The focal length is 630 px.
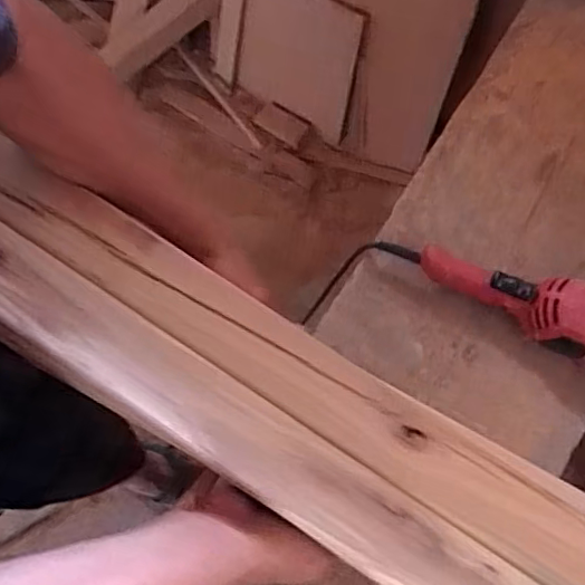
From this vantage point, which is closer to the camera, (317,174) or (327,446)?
(327,446)

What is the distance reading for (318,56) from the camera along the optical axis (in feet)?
4.93

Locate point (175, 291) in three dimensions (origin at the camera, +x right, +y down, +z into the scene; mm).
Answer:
(-87, 0, 493)

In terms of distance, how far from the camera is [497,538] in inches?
16.98

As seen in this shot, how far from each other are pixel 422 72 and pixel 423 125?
0.422ft

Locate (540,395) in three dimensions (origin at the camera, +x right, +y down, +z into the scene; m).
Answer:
(0.286, 0.119, 0.696)

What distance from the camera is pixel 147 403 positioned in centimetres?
46.1

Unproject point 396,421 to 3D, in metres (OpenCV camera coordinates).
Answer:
(0.078, 0.095, 0.458)

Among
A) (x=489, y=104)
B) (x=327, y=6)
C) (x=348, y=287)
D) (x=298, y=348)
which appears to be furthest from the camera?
(x=327, y=6)

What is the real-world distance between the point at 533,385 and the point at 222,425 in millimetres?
408

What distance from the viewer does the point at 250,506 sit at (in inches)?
19.00

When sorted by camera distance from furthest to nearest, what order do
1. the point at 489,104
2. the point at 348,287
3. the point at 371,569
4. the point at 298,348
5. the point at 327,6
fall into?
the point at 327,6 > the point at 489,104 > the point at 348,287 > the point at 298,348 > the point at 371,569

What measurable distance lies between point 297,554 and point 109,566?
0.13 metres

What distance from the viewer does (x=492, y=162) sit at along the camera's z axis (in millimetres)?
790

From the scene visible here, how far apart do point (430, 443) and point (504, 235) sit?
400 millimetres

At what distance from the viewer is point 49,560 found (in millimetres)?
406

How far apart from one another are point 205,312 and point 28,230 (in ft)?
0.50

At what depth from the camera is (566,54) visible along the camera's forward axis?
2.875 feet

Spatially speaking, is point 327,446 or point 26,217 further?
point 26,217

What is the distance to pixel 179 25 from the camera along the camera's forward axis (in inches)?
66.25

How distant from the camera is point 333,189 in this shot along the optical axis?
5.204 feet

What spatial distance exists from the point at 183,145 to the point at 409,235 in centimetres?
105.1

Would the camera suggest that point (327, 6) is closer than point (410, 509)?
No
